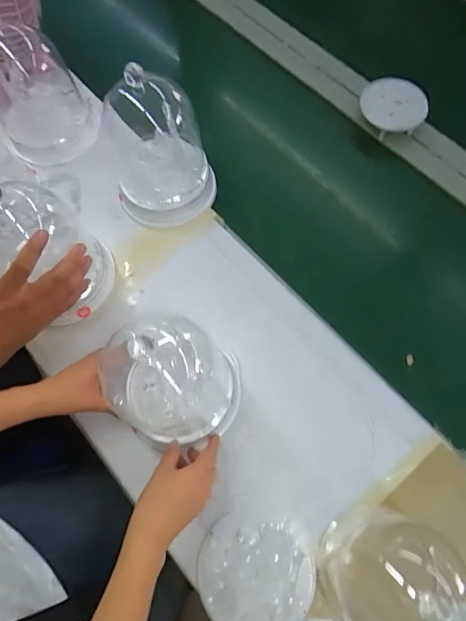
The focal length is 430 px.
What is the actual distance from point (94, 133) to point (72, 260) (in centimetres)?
30.9

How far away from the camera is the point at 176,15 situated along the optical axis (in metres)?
0.855

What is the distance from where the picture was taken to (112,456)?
584 mm

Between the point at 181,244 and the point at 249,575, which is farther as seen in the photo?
the point at 181,244

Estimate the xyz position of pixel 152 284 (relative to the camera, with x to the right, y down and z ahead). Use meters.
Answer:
(-0.118, -0.039, 0.630)

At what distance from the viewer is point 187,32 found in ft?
2.752

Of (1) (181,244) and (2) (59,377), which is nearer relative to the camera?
(2) (59,377)

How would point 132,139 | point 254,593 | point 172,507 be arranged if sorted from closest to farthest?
point 172,507
point 254,593
point 132,139

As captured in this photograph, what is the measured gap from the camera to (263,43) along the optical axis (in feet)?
2.511

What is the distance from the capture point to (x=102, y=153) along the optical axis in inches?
27.82

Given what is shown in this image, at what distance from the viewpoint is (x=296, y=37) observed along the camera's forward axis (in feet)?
2.401

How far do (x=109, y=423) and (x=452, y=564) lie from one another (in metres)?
0.437

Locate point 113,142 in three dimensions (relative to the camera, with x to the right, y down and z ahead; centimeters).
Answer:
(-19.6, -27.4, 69.8)

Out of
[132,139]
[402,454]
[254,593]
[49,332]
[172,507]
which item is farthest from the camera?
[132,139]

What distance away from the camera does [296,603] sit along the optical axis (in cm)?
47.2

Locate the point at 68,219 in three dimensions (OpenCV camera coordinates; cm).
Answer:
(-23.0, -12.7, 59.8)

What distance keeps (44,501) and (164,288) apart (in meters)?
0.324

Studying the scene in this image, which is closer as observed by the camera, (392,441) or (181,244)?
(392,441)

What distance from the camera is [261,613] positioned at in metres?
0.469

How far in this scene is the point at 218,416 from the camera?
1.708 feet

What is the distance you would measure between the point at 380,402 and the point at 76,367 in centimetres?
38.1

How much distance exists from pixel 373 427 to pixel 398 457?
46 mm

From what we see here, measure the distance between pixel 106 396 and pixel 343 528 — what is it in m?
0.319
